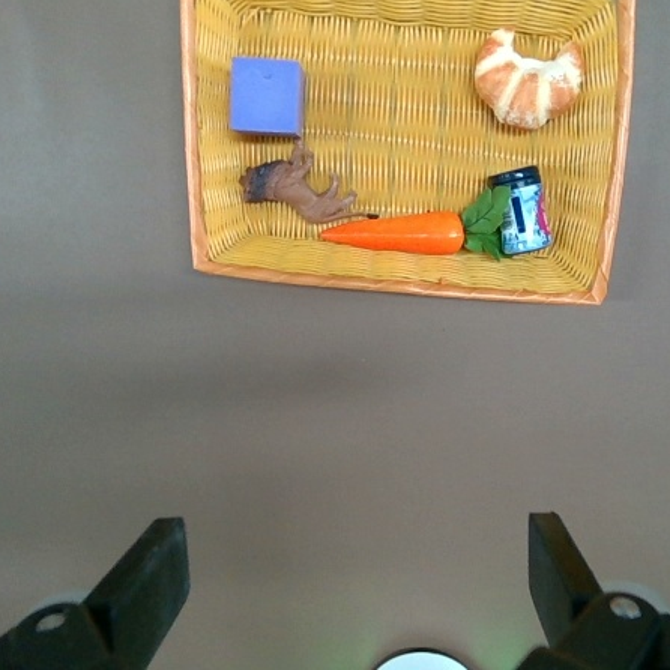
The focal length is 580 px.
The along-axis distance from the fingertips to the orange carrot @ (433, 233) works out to 16 inches.
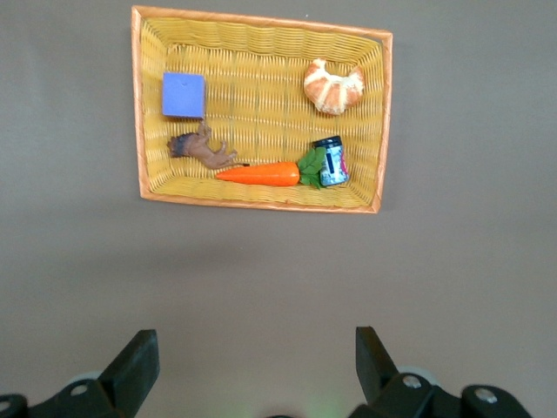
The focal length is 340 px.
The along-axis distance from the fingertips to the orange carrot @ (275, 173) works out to 17 inches.
